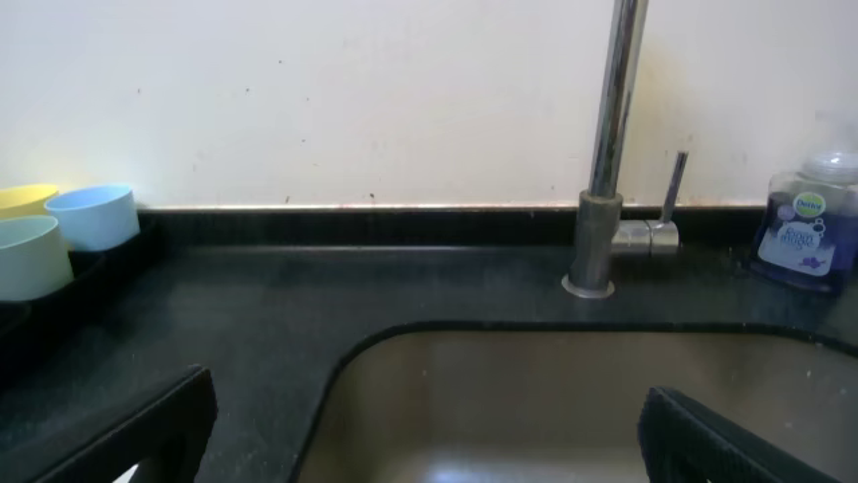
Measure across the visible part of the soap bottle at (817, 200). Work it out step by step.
Actual size ≈ 13.2 cm
Opposite edges: (794, 285), (831, 151)
Size in pixels = sqrt((831 - 794)^2 + (285 - 151)^2) = 139 px
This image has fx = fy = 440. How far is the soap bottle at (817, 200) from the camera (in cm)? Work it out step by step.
Depth = focal length * actual size / size in pixels = 440 * 13.2 / 139 = 41.8 cm
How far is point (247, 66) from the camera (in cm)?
47.2
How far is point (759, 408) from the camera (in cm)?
35.1
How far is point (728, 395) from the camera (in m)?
0.360
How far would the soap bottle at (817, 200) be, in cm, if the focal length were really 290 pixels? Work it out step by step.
Depth = focal length * actual size / size in pixels = 290 * 13.2 / 139 = 27.5 cm
